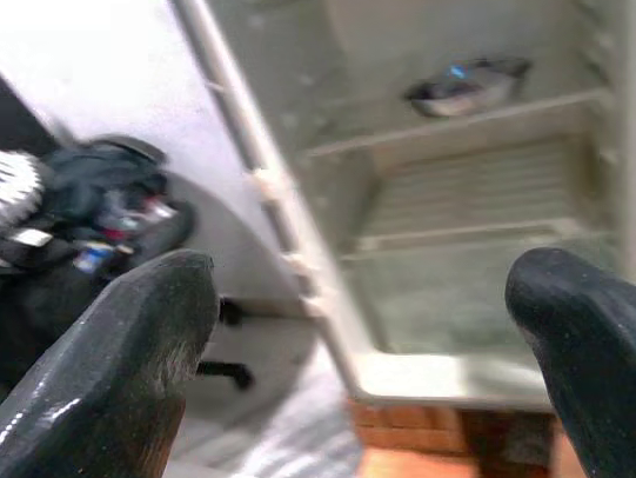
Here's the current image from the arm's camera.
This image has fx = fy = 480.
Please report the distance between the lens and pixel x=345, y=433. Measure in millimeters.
1045 millimeters
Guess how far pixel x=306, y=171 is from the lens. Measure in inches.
28.1 inches
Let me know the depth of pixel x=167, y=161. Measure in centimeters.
126.6 centimeters
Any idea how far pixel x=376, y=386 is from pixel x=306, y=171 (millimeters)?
394 millimeters
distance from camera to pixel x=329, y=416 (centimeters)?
110.0 centimeters
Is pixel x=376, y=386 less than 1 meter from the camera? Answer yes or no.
yes
